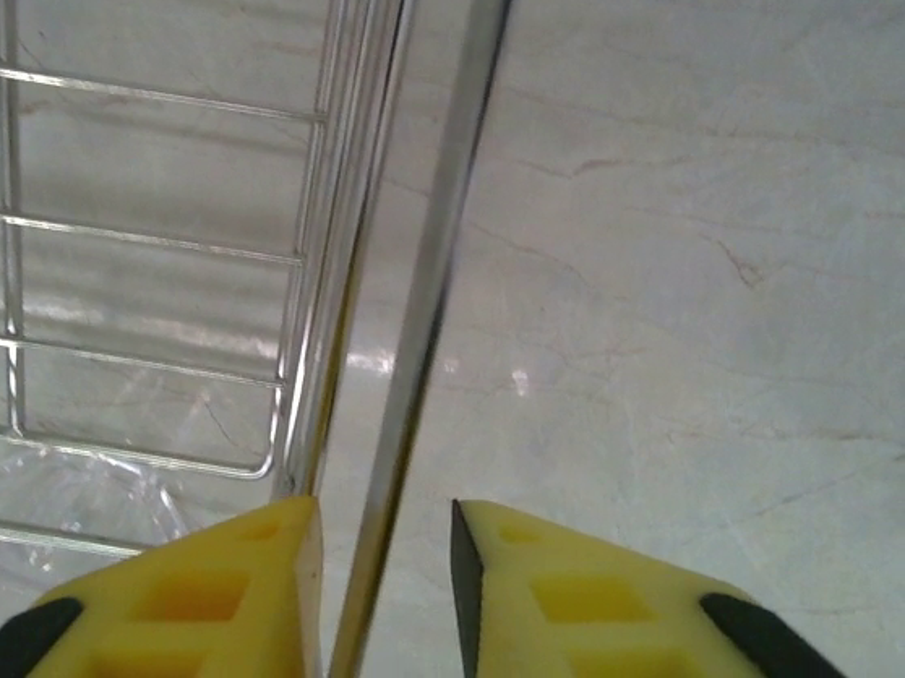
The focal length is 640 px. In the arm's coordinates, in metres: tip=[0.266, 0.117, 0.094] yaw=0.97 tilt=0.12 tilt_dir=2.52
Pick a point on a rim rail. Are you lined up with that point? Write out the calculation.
Rim rail: pixel (435, 273)
Spot straight below the gripper: (385, 319)
Offset right in the image: about 0.013 m
Offset up in the image: about 0.013 m
Image right, in the arm's axes = (cos(yaw), sin(yaw)) = (cos(0.97), sin(0.97)) = (0.565, 0.825)
Image up, in the arm's axes = (-sin(yaw), cos(yaw)) = (-0.825, 0.565)
Move = offset right * image right + offset up * image up = 0.013 * (0.565, 0.825) + 0.013 * (-0.825, 0.565) = (-0.003, 0.018) m
Target = tip + move = (0.266, 0.117) + (-0.003, 0.018) = (0.263, 0.135) m
Distance to move = sqrt((-0.003)^2 + 0.018^2) = 0.018 m
Lined up (within 0.02 m)? 0.018 < 0.02, so yes
